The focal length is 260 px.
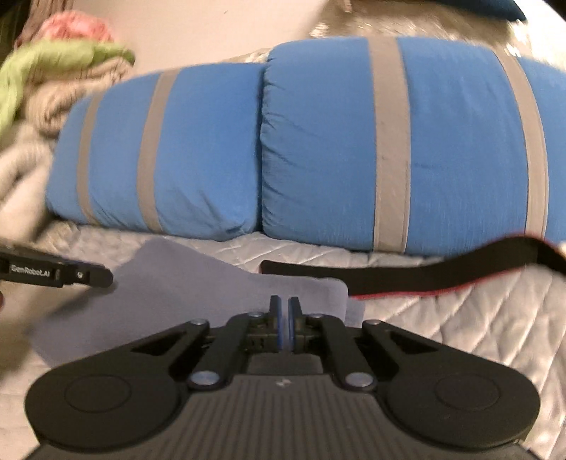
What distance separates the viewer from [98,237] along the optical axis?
463 millimetres

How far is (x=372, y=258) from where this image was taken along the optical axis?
0.32m

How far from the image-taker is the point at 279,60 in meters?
0.33

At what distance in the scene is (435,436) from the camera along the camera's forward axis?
3.2cm

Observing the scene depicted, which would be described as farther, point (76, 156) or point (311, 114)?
point (76, 156)

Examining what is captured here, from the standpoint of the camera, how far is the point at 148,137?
39.4 centimetres

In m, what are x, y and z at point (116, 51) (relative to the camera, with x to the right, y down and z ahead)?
(-0.591, -0.665, 0.615)

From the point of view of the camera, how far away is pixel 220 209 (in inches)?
14.83

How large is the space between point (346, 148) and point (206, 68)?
1.001ft

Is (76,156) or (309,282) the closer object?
(309,282)

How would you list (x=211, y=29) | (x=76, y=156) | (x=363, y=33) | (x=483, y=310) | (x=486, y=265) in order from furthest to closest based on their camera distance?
(x=211, y=29)
(x=76, y=156)
(x=363, y=33)
(x=486, y=265)
(x=483, y=310)

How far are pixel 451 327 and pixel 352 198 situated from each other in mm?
191

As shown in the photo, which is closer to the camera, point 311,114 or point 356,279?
point 356,279

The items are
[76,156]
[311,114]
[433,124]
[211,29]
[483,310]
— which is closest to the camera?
[483,310]

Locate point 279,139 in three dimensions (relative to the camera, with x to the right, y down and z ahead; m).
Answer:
(-0.002, -0.133, 0.337)

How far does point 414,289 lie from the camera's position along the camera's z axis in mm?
248

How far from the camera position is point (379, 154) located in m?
0.29

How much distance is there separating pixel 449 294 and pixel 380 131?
0.672 feet

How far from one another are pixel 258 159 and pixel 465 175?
0.29 meters

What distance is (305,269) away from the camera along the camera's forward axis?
0.30 m

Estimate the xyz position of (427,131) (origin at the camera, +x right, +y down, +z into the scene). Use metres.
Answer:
(0.176, -0.128, 0.262)

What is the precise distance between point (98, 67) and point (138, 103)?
487mm

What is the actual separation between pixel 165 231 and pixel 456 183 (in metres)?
0.46
